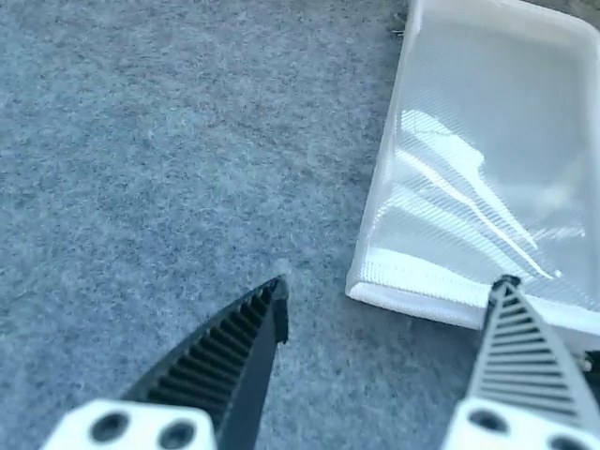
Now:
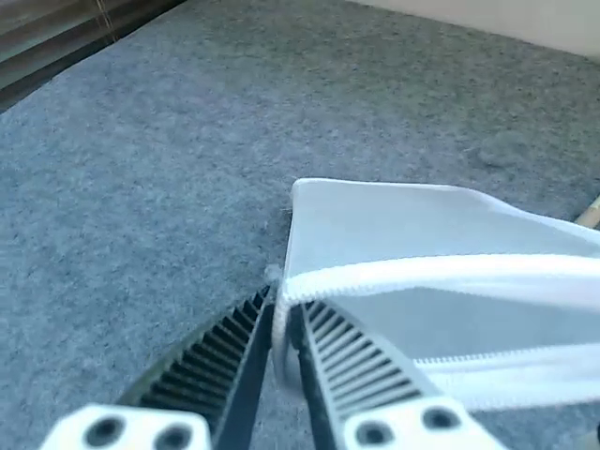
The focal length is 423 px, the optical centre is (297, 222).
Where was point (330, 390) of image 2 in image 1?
on the gripper
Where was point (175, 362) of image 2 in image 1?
on the gripper
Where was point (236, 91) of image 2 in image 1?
out of view
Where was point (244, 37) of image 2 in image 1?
out of view
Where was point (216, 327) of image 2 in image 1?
on the gripper
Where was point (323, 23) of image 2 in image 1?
out of view
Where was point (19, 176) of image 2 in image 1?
out of view
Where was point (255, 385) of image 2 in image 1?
on the gripper
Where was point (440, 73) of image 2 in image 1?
out of view
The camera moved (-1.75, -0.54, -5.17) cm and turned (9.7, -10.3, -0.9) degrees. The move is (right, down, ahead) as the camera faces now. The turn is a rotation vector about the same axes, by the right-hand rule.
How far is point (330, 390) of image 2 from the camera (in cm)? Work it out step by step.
Match in image 1: it moves with the camera, so can't triangulate
Depth by eye ≈ 8.5 cm
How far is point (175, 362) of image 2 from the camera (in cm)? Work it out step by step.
Match in image 1: it moves with the camera, so can't triangulate
Depth by eye ≈ 8.8 cm
